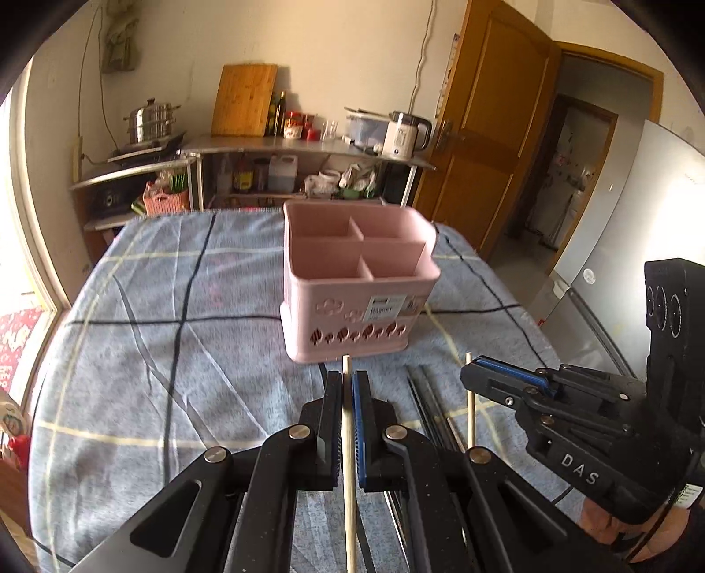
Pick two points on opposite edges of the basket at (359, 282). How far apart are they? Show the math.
Physical size ~ 17.3 cm
Edge pixels: (358, 356), (362, 201)
Apparent size = sqrt((362 - 358)**2 + (356 - 201)**2) = 155 px
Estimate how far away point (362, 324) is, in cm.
27.5
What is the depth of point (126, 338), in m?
0.25
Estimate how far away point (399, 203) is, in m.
1.36
